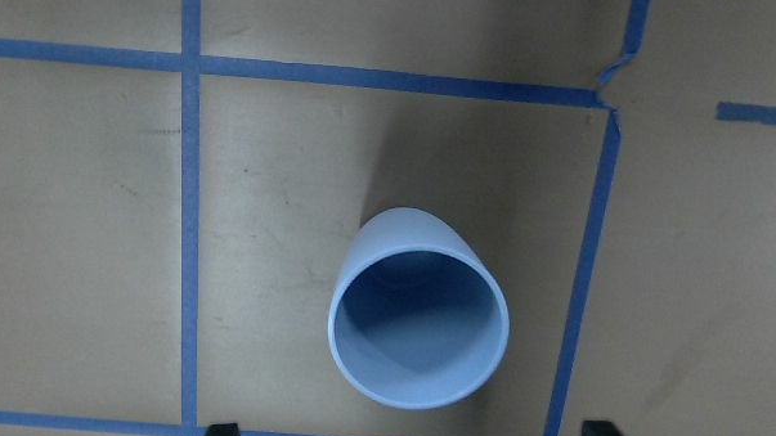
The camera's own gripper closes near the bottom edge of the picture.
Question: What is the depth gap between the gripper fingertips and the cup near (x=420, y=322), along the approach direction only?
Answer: 17.2 centimetres

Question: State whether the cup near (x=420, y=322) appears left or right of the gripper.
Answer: right

